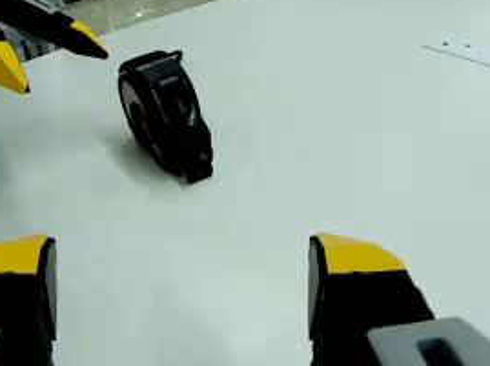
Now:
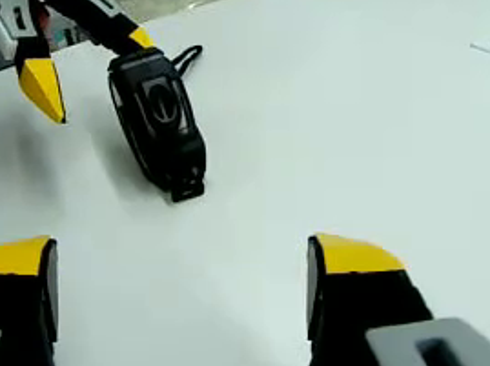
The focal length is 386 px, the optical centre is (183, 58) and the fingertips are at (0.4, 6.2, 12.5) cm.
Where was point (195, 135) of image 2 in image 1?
[202, 126]
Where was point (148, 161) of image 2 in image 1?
[163, 151]
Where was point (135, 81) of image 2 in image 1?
[152, 79]
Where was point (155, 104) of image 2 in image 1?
[172, 99]
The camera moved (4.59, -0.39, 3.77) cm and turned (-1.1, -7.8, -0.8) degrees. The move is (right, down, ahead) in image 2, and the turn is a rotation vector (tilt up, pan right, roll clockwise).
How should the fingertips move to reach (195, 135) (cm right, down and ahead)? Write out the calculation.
Same point in image 1: (202, 126)
Lens distortion: small
Corrected for the turn = (202, 126) rotated by (1.1, 7.8, 0.8) degrees = (254, 120)
Shift in x = 254 - 195 = 59 px
Pixels from centre = 254 - 183 = 71 px
Depth = (focal length * move right - pixels from centre * move ahead) / shift = (386 * 4.59 - 71 * 3.77) / 59 = (1771.74 - 267.67) / 59 = 1504.07 / 59 = 25.5 cm
Right of the camera = (x - centre x) * depth / focal length = (195 - 183) * 25.5 / 386 = 0.8 cm
Down from the camera = (y - centre y) * depth / focal length = (135 - 58) * 25.5 / 386 = 5.1 cm
From the fingertips = (right, down, depth) - fingertips = (0.8, 5.1, 25.5) - (0.4, 6.2, 12.5) = (0.4, -1.1, 13.0) cm
Is that point where the fingertips would close? no
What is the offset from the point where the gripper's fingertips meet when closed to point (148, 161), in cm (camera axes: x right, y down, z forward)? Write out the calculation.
Same point in image 1: (163, 151)
Lens distortion: small
Corrected for the turn = (163, 151) rotated by (1.1, 7.8, 0.8) degrees = (214, 143)
Shift in x = 214 - 148 = 66 px
Pixels from centre = 214 - 183 = 31 px
Depth = (focal length * move right - pixels from centre * move ahead) / shift = (386 * 4.59 - 31 * 3.77) / 66 = (1771.74 - 116.87) / 66 = 1654.87 / 66 = 25.1 cm
Right of the camera: about -2.4 cm
Down from the camera: about 6.8 cm
From the fingertips = (right, down, depth) - fingertips = (-2.4, 6.8, 25.1) - (0.4, 6.2, 12.5) = (-2.8, 0.6, 12.6) cm
Is that point where the fingertips would close? no
